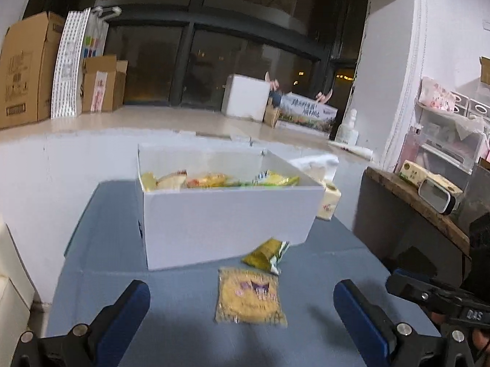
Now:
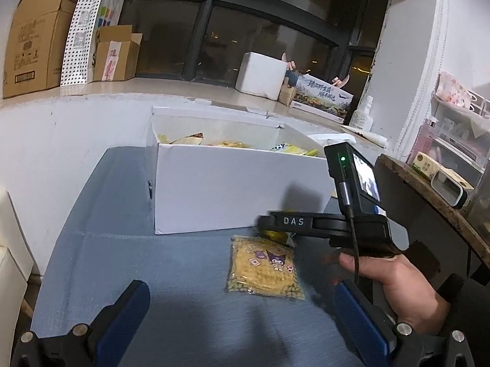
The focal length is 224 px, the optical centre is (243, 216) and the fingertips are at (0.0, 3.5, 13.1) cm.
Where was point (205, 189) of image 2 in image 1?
[190, 229]
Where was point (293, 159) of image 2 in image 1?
[273, 193]
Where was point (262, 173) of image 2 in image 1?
[243, 210]
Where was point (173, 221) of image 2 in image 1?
[164, 255]
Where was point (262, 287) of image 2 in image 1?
[247, 315]
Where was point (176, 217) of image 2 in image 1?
[166, 251]
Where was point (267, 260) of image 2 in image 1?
[251, 290]
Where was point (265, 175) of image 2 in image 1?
[246, 211]
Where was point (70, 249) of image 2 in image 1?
[72, 286]
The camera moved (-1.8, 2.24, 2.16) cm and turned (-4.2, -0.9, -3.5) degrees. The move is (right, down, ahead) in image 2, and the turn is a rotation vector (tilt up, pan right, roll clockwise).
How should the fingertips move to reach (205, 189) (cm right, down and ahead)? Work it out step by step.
Same point in image 1: (190, 229)
Lens distortion: small
Corrected for the turn = (190, 229) rotated by (4.2, 0.9, 3.5) degrees = (194, 209)
Shift in y = 209 − 189 = 20 px
Pixels from centre = 209 − 216 = -7 px
Depth = (focal length × move down − pixels from centre × move ahead) ÷ shift = (224 × 2.24 − (-7) × 2.16) ÷ 20 = (501.76 − (-15.12)) ÷ 20 = 516.88 ÷ 20 = 25.8 cm
Right of the camera = (x − centre x) × depth ÷ focal length = (205 − 243) × 25.8 ÷ 224 = -4.4 cm
Down from the camera = (y − centre y) × depth ÷ focal length = (189 − 216) × 25.8 ÷ 224 = -3.1 cm
From the fingertips = (right, down, depth) − fingertips = (-4.4, -3.1, 25.8) − (0.0, 3.5, 13.1) = (-4.4, -6.6, 12.7) cm
Between the fingers? no
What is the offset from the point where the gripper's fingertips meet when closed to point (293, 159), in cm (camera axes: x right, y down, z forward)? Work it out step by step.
Same point in image 1: (273, 193)
Lens distortion: too large to triangulate
Depth ≈ 27.8 cm
Right of the camera ≈ 6.5 cm
Down from the camera ≈ -7.4 cm
From the fingertips = (right, down, depth) − fingertips = (6.5, -7.4, 27.8) − (0.0, 3.5, 13.1) = (6.5, -10.9, 14.7) cm
Between the fingers? no
